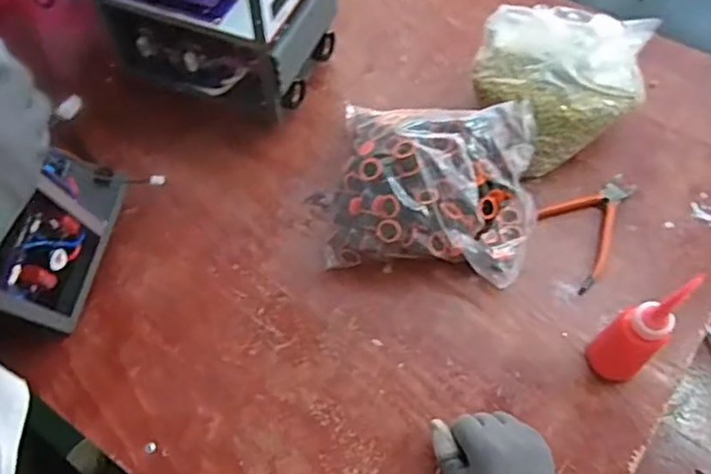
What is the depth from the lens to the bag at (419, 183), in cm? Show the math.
Edge pixels: (327, 210), (536, 210)
Real span across the line of sight ≈ 22.0 cm
Span in the image = 536 - 327 = 209 px
Focal length ≈ 620 px
Depth = focal length × real span / span in the image = 620 × 22.0 / 209 = 65.3 cm
